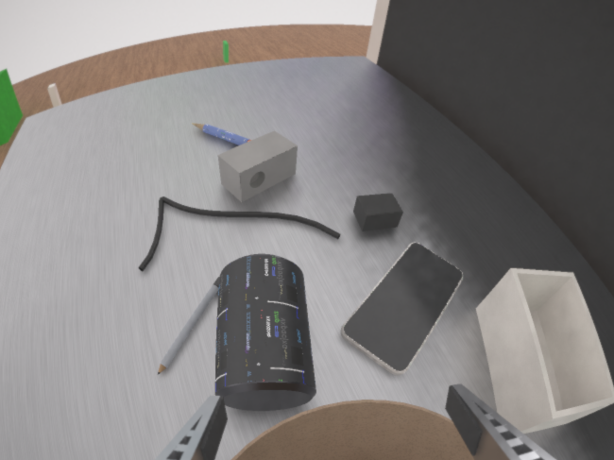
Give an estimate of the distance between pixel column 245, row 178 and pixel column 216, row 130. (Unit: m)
0.157
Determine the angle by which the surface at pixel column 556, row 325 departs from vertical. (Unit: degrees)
0
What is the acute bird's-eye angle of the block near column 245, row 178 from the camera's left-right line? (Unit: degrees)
43
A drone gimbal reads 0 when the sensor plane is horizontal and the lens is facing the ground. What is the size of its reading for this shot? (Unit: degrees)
42
